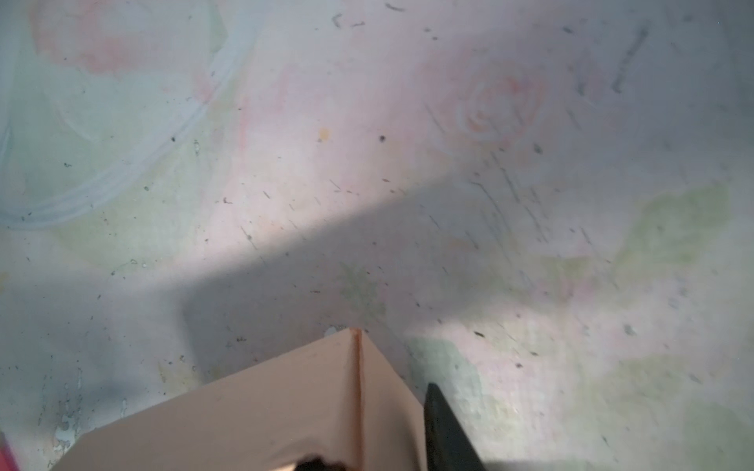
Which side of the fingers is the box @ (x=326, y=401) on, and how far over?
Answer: 18 mm left
